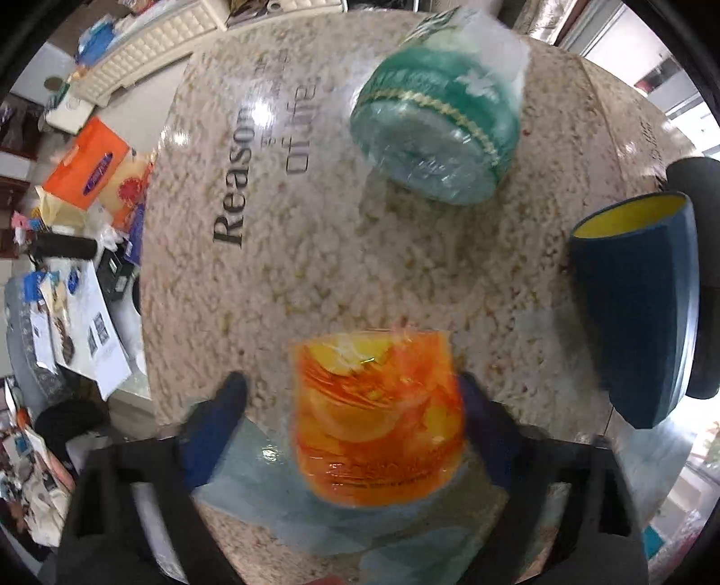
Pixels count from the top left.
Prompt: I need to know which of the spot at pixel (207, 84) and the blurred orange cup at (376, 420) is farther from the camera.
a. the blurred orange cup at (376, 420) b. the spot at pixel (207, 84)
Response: b.

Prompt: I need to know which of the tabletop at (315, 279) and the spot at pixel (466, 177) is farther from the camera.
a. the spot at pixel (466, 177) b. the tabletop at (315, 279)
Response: b.

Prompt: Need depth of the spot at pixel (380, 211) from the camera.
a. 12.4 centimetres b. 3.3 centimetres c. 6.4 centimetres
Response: a.

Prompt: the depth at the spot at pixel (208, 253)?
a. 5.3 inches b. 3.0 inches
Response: a.

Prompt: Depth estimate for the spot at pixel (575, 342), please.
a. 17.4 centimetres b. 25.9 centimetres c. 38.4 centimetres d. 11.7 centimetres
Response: d.

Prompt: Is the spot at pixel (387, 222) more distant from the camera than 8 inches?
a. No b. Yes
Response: a.

